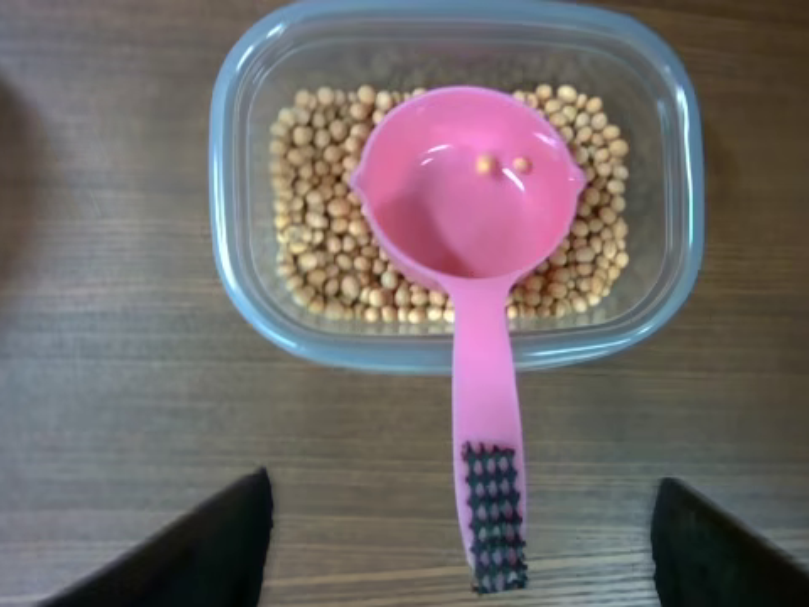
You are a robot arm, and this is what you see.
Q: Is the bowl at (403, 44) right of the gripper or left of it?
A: Left
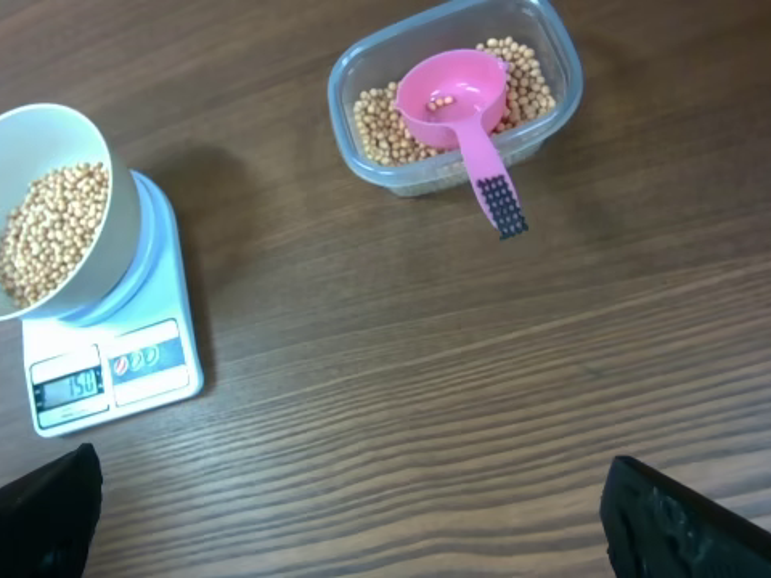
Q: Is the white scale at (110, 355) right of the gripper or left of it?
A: Left
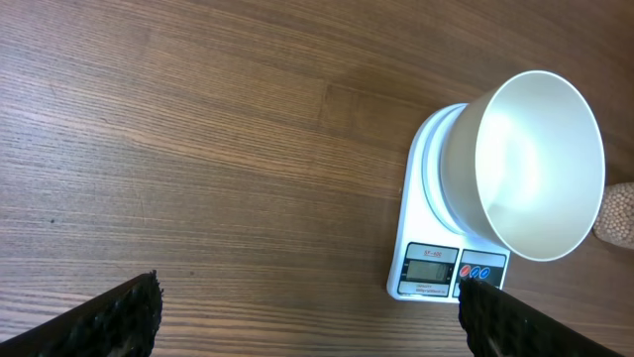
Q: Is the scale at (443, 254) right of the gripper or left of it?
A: Right
